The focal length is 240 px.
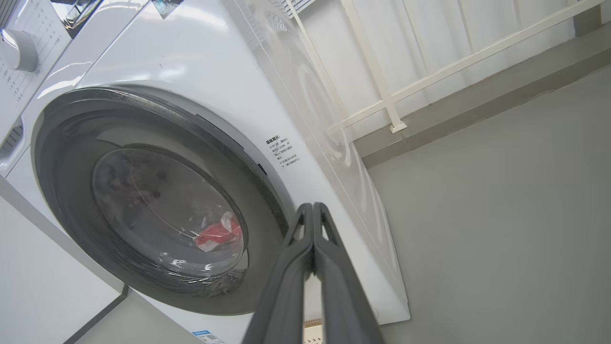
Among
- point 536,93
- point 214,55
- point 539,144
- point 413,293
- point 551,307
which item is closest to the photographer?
point 214,55

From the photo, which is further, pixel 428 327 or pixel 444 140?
pixel 444 140

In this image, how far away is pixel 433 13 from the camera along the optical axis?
95.0 cm

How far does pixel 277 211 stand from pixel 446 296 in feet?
1.465

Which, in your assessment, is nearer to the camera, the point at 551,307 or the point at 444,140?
the point at 551,307

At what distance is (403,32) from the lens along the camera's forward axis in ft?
3.288

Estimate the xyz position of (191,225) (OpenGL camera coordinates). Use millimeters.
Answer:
(-265, -129, -555)

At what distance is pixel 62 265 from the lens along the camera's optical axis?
49.65 inches

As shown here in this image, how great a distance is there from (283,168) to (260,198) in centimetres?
5.6

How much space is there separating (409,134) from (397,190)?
0.311m

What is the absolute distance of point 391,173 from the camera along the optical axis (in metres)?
0.978

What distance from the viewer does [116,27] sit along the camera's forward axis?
284 mm

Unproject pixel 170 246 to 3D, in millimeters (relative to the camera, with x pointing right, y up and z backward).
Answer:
(-305, -174, -536)

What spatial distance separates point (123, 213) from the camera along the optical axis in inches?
18.93

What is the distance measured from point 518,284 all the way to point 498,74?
1.021 metres

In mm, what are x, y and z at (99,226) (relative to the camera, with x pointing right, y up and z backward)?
(-411, -110, -460)

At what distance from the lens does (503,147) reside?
2.520ft

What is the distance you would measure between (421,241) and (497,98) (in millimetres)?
713

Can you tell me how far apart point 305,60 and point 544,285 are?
67.7cm

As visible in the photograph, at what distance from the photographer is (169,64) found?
0.960 ft

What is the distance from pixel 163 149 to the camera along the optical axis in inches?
13.02

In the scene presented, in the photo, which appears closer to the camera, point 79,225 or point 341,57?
point 79,225

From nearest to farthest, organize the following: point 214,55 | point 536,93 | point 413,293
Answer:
point 214,55 → point 413,293 → point 536,93
